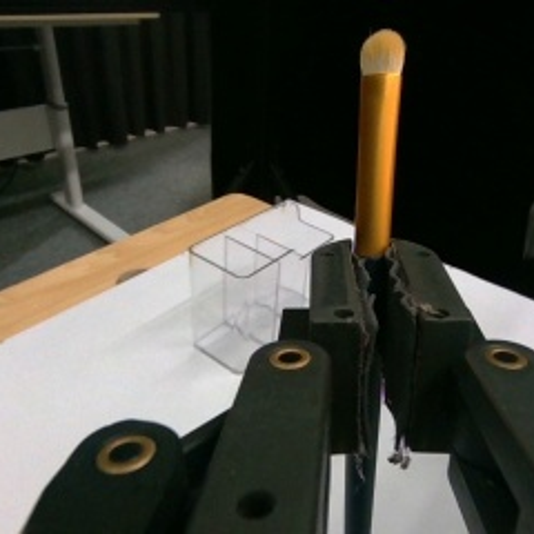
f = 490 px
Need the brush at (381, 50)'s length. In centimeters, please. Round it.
4 cm

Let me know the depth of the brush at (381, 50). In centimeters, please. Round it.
8 cm

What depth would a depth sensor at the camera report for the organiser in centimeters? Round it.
39 cm

